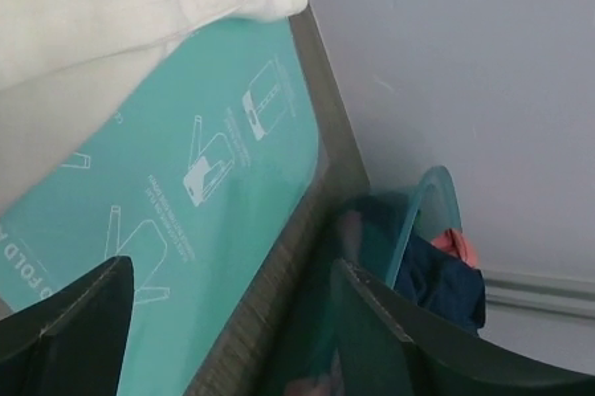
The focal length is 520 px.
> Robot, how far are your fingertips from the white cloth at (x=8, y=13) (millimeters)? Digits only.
105
